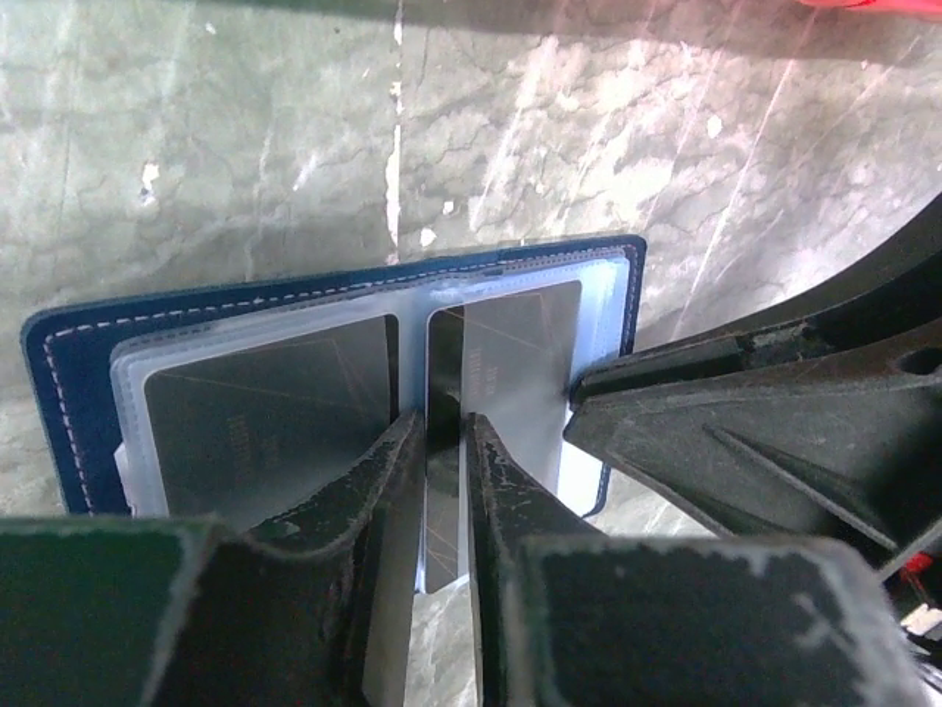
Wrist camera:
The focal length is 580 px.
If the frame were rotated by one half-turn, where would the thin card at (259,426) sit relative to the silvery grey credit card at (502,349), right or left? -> Right
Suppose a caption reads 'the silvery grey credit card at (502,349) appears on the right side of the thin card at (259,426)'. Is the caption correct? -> Yes
